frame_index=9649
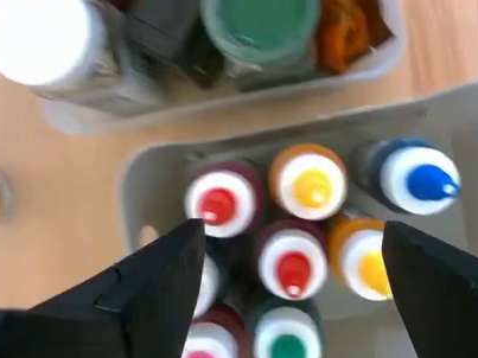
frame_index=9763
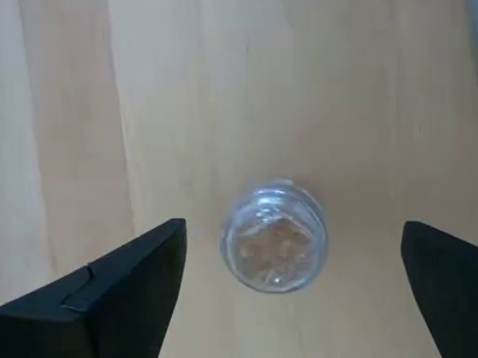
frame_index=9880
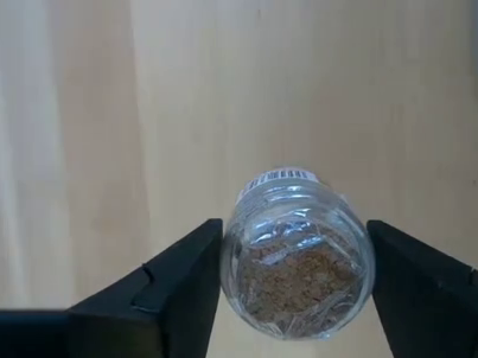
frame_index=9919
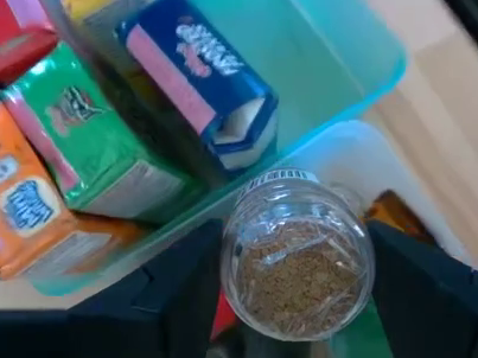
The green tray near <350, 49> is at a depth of 29.4 centimetres.
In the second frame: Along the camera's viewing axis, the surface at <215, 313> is 19.5 centimetres out.
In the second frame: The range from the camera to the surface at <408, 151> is 17.6 centimetres.
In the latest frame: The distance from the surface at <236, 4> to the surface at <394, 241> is 28.6 centimetres.
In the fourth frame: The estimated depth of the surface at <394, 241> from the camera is 8.9 centimetres.
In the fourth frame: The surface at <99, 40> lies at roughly 20.5 centimetres from the camera.
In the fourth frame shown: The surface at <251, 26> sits 31.5 centimetres from the camera.
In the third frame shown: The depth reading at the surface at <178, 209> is 21.6 centimetres.
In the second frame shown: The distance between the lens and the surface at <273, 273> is 13.3 centimetres.
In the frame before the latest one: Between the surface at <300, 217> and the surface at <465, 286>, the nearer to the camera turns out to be the surface at <465, 286>.
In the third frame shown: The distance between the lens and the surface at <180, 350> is 7.0 centimetres.
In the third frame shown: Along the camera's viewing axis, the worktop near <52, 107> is 21.7 centimetres out.
